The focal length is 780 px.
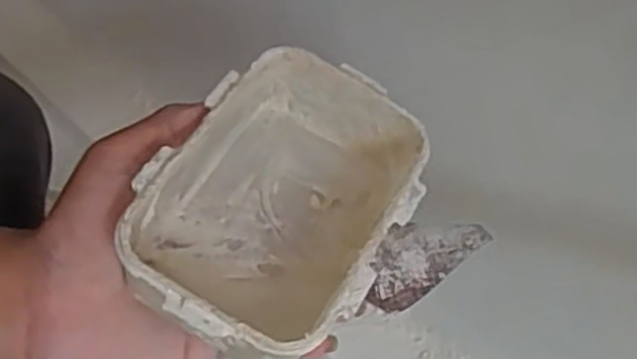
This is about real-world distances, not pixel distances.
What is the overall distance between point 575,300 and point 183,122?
43.1 centimetres

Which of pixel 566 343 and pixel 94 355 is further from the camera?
pixel 566 343

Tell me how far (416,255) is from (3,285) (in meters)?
0.187

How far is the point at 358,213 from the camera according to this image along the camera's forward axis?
1.305 ft

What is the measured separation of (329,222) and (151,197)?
0.313 ft

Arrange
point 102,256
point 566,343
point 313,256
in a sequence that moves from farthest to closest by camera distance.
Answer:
1. point 566,343
2. point 313,256
3. point 102,256

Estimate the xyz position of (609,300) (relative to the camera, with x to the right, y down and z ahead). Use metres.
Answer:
(0.250, 0.104, 0.651)

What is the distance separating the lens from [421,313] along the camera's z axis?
710 mm

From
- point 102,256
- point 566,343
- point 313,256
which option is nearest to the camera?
point 102,256

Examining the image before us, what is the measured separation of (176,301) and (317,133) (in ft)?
0.448

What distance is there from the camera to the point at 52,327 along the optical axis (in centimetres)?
33.9

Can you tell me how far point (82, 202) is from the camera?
1.125 feet

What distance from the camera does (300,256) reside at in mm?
379

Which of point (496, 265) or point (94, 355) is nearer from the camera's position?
point (94, 355)

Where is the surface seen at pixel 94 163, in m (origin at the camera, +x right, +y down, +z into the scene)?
(-0.096, -0.007, 0.350)

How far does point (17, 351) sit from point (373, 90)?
0.195 metres

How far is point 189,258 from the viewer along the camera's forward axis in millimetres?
371

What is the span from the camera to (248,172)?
39.8 cm

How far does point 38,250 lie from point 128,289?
0.040 metres

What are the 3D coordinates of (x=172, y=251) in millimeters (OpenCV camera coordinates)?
(-67, 33, 371)

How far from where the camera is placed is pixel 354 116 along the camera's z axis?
40.0 cm

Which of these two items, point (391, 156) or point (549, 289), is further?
point (549, 289)

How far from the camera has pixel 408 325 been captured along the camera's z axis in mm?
712
